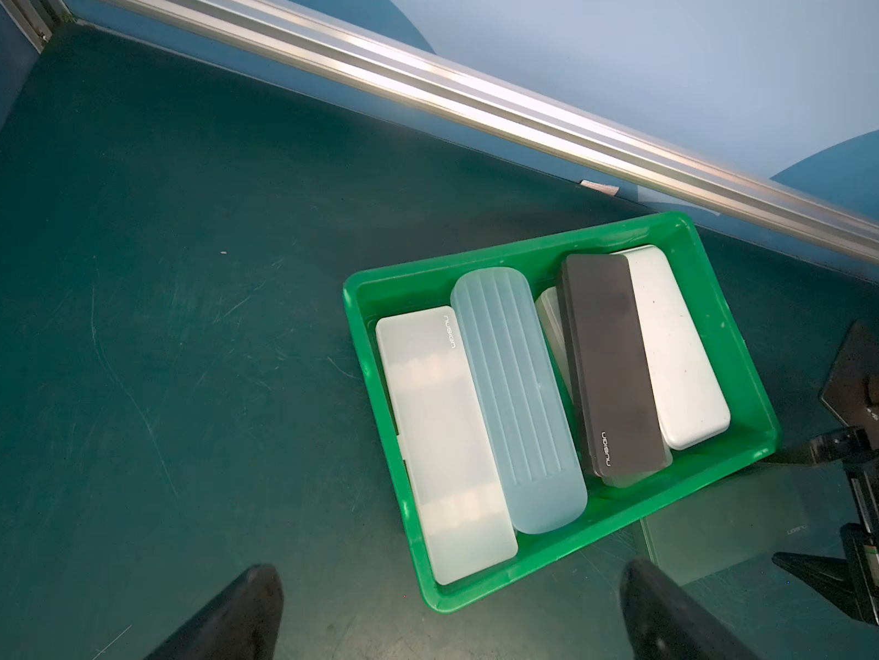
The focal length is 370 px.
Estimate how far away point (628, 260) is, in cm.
37.1
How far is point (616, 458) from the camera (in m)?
0.320
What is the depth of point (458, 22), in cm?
33.8
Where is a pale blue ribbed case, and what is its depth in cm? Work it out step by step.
Pixel: (514, 400)
Edge pixels: (482, 409), (558, 388)
Apparent size = √((558 − 482)² + (409 − 388)²) = 79 px
True size ≈ 7.1 cm
Depth = focal length × true size / apparent size = 370 × 7.1 / 79 = 33.3 cm
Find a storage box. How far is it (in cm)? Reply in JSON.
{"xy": [502, 253], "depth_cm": 33.3}
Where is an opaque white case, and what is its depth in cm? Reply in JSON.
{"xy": [674, 353], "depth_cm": 37.7}
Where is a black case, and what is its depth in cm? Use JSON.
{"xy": [610, 366], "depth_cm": 33.8}
